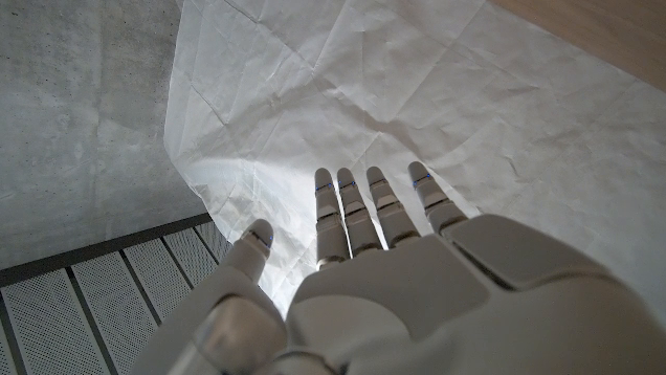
1. Which sits further from the lens, the spot at pixel <471, 105> or the spot at pixel <115, 177>?
the spot at pixel <115, 177>
2. Which sits further from the lens, the spot at pixel <201, 272> or the spot at pixel <244, 87>?
the spot at pixel <201, 272>
3. Which sits further from the lens, the spot at pixel <356, 101> or the spot at pixel <74, 212>?
the spot at pixel <74, 212>
4. What distance is the spot at pixel <176, 49> from the camera at in mm?
896 millimetres
